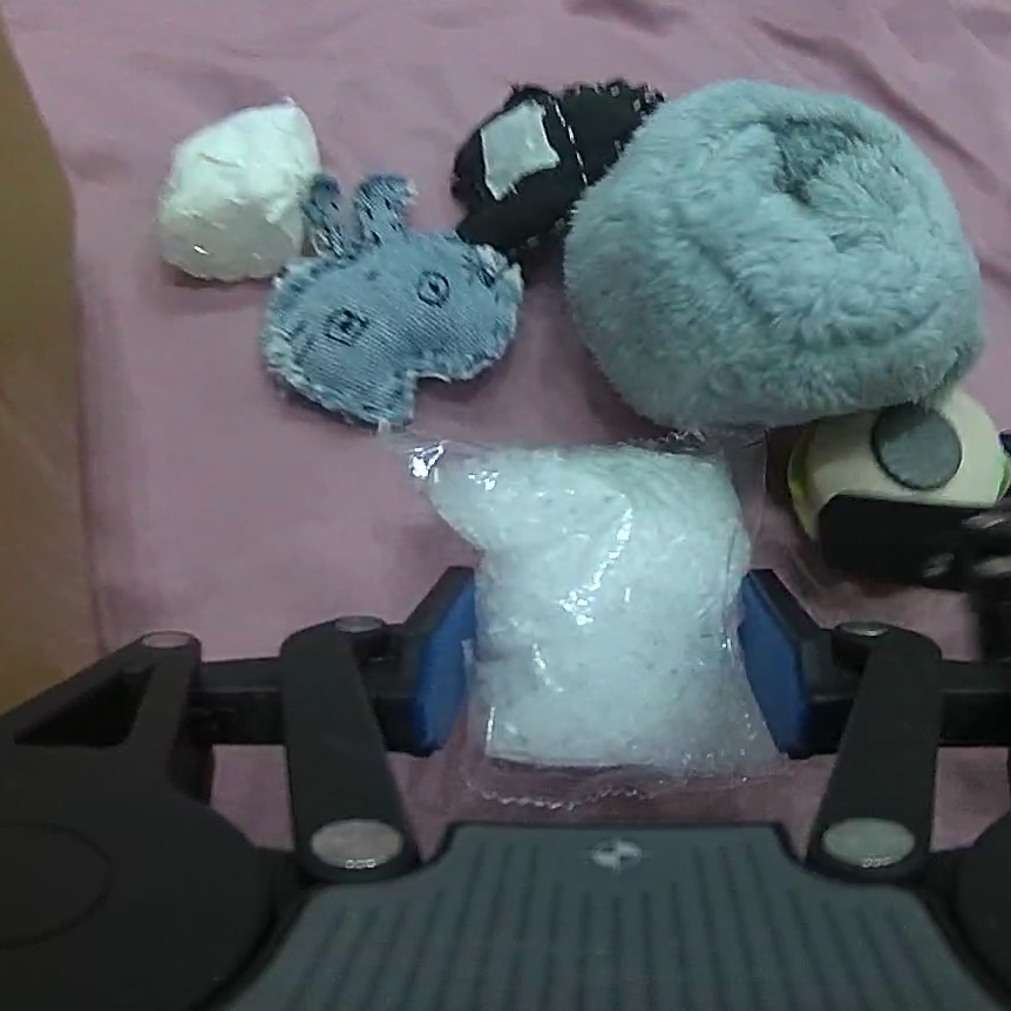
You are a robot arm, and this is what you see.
Query: If a zoomed-in crop is centered on the plush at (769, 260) and I want it on the white soft ball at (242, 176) instead, which way do I slide the crop, right or left?
Result: Left
Query: If a gripper is opened to exactly fit the plush and then used on the white soft ball, would the opening be too narrow or too wide?
Result: Too wide
Query: Which would hide a smaller part of the camera image when carried close to the lens, the plush or the white soft ball?
Result: The white soft ball
Query: If this image were projected onto a see-through screen, is the white soft ball on the left or right for viewers on the projector's side?
Result: Left
Query: To keep the plush in the shot while discarding one half, left or right, which half goes?
Result: Left
